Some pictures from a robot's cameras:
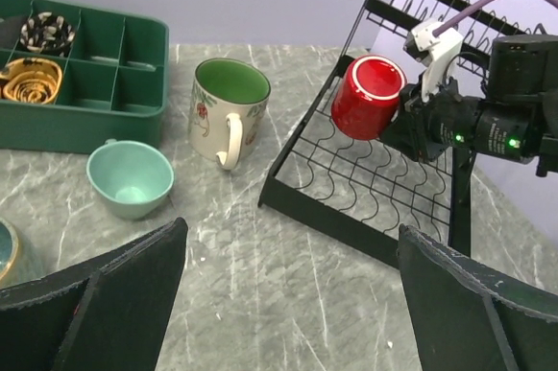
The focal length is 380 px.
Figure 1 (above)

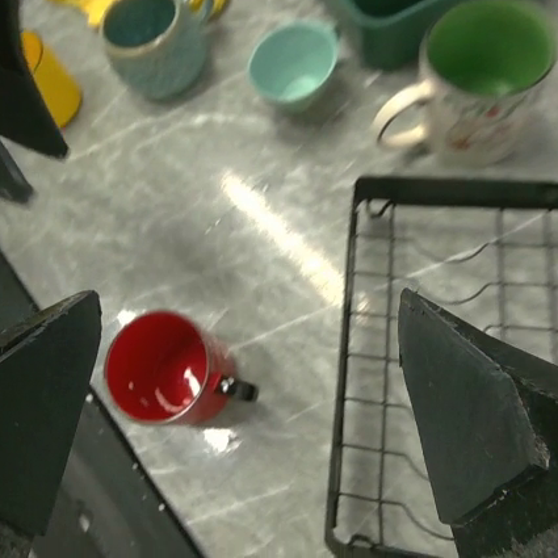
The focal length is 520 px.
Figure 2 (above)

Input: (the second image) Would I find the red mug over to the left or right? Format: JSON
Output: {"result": "left"}
